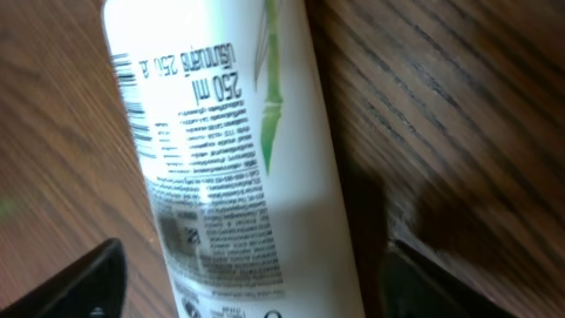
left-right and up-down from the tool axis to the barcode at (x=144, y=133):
27 millimetres left, 28 millimetres up
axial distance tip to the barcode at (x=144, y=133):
15 millimetres
